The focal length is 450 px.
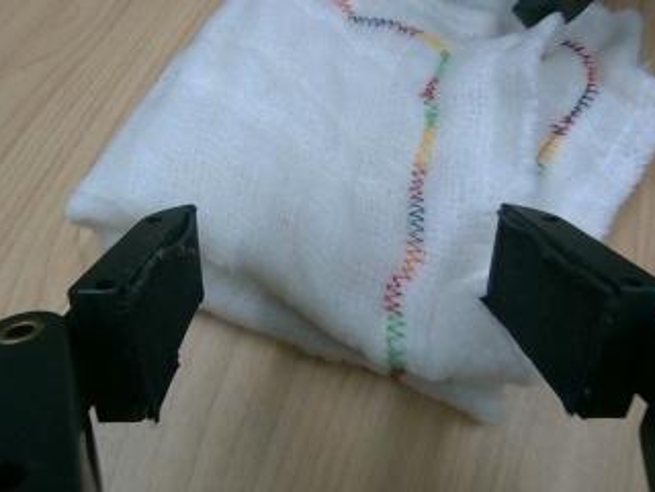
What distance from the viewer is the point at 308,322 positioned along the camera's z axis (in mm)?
120

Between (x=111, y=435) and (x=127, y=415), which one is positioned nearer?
(x=127, y=415)

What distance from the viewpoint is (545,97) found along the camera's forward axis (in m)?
0.141

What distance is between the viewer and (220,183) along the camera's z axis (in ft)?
0.382

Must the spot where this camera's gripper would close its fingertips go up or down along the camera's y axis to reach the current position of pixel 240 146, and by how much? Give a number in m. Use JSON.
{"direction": "up", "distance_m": 0.022}

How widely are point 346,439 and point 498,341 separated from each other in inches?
1.97

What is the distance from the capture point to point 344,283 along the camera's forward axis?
0.110 m

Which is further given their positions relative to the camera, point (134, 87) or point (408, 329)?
point (134, 87)

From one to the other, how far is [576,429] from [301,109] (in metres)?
0.113

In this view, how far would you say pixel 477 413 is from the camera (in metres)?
0.116

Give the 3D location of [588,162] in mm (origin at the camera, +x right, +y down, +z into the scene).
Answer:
(79, -25, 136)

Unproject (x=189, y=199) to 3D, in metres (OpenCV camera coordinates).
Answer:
(-0.036, -0.012, 0.116)

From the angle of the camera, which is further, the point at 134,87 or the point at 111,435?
the point at 134,87

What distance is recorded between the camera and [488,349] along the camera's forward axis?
9.5 cm

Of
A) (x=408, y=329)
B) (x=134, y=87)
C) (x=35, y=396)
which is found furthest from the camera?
(x=134, y=87)

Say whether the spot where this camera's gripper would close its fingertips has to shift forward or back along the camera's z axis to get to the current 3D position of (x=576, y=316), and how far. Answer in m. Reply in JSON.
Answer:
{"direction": "back", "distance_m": 0.034}

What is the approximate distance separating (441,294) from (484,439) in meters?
0.044

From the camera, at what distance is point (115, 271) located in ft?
0.237

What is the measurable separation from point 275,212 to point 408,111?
0.050 meters

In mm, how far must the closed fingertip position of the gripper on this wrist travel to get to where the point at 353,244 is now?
7

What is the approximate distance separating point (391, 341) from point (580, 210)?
0.071 meters

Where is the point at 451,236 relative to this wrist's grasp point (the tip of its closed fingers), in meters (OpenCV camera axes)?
(0.028, 0.002, 0.003)

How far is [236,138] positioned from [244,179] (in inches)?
0.49

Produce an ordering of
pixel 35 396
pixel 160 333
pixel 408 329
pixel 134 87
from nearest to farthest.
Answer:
pixel 35 396 → pixel 160 333 → pixel 408 329 → pixel 134 87

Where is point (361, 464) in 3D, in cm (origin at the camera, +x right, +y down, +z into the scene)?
(0.9, 5.7, 11.6)

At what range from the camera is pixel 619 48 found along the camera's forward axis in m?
0.152

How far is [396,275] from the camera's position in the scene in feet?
0.361
